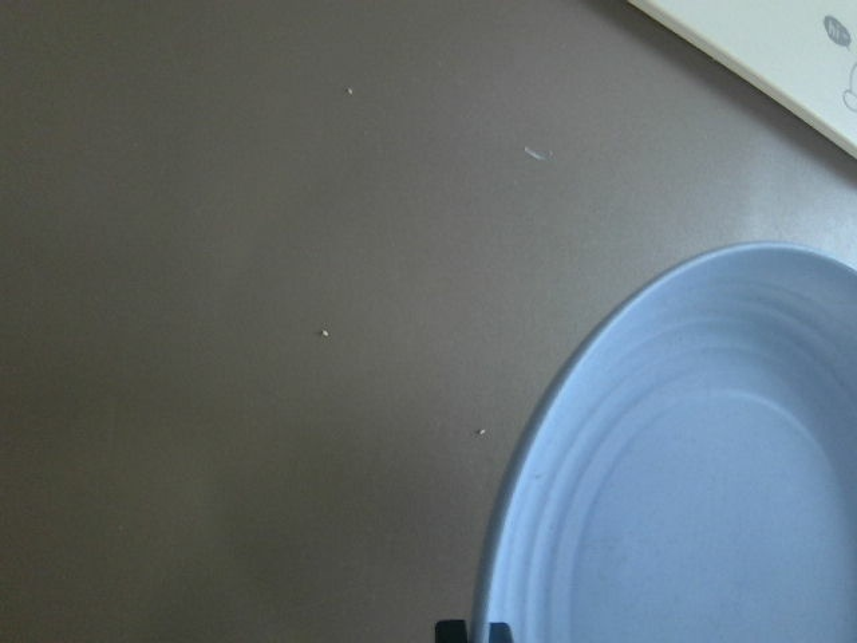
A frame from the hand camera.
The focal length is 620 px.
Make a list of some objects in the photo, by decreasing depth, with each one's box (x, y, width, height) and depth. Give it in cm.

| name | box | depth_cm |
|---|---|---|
| white board | [631, 0, 226, 157] | 36.6 |
| light blue plate | [474, 244, 383, 399] | 19.8 |

